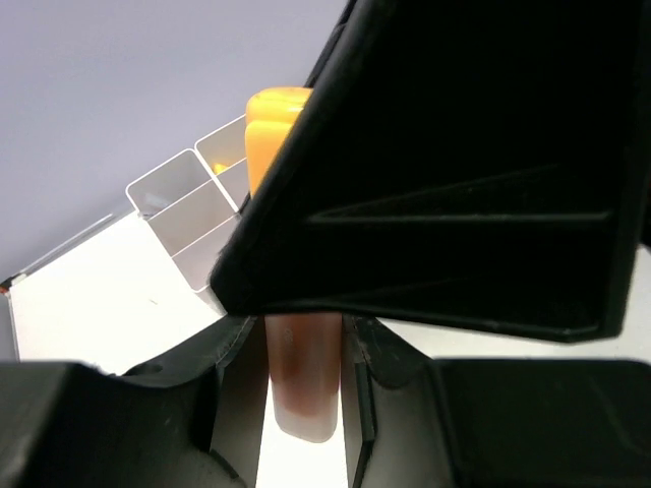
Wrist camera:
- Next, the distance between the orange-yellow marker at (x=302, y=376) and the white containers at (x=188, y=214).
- 41.1 cm
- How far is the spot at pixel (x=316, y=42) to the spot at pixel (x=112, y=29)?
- 32.5 cm
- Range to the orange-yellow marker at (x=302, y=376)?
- 12.6 cm
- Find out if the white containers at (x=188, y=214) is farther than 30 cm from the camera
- Yes
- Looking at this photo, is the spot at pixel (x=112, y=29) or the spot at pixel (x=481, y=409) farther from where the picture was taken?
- The spot at pixel (x=112, y=29)
